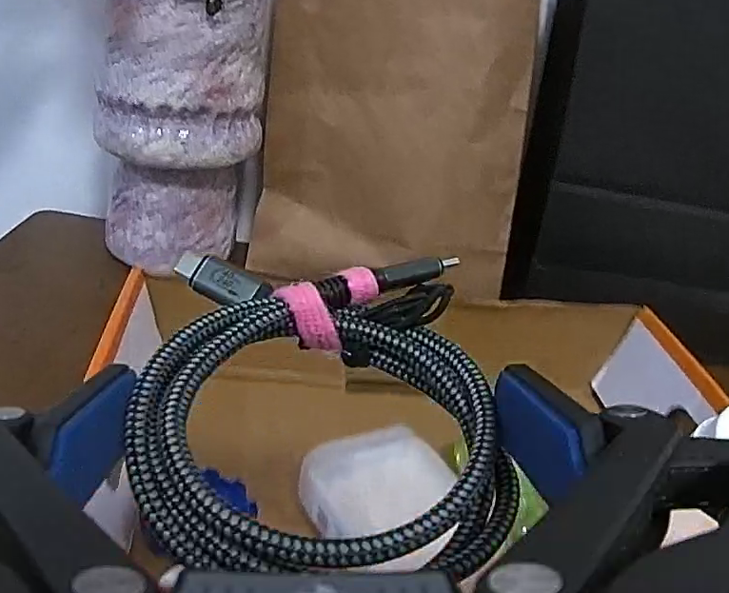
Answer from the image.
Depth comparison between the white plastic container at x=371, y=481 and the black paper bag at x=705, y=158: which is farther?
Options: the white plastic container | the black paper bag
the black paper bag
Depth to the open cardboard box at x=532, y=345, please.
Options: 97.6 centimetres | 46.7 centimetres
46.7 centimetres
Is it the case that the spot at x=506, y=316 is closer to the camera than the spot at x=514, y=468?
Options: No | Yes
No
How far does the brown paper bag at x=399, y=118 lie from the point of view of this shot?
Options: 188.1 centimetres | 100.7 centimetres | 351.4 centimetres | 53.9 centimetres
53.9 centimetres
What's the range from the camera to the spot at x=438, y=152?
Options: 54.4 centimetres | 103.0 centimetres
54.4 centimetres
